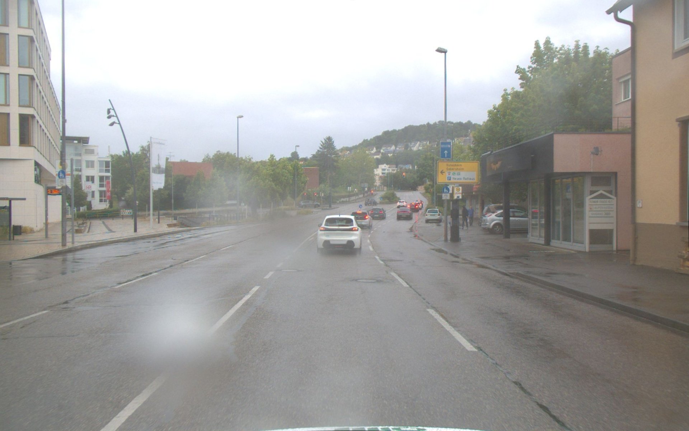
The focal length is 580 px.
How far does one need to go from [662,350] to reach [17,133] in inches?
2165

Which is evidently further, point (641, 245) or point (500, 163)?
point (500, 163)

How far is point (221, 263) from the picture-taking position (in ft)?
59.2

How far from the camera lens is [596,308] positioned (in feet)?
32.2

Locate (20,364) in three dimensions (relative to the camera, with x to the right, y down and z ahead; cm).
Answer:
(-349, 153, 613)

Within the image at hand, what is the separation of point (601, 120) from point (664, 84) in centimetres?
2212

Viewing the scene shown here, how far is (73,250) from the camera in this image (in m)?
24.9

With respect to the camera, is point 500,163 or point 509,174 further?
point 509,174

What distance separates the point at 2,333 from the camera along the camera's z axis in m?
7.88

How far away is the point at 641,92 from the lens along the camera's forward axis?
1573 cm

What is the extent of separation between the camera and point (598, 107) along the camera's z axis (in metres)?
33.4

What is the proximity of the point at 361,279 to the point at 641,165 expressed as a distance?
838cm

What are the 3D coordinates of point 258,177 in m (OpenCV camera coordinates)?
(-9.45, -3.40, 59.91)

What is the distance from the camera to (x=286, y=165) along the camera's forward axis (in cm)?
7516

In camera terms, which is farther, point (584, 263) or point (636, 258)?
point (584, 263)

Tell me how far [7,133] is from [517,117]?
42491mm

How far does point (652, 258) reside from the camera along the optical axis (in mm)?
15308

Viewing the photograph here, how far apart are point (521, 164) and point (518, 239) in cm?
394

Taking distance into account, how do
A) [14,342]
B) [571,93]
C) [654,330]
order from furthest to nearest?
[571,93] → [654,330] → [14,342]

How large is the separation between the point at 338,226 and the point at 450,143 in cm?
1277

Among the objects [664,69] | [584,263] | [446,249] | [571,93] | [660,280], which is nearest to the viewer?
[660,280]

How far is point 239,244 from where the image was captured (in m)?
28.5

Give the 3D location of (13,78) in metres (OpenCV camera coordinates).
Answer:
(-29.18, -10.97, 50.14)
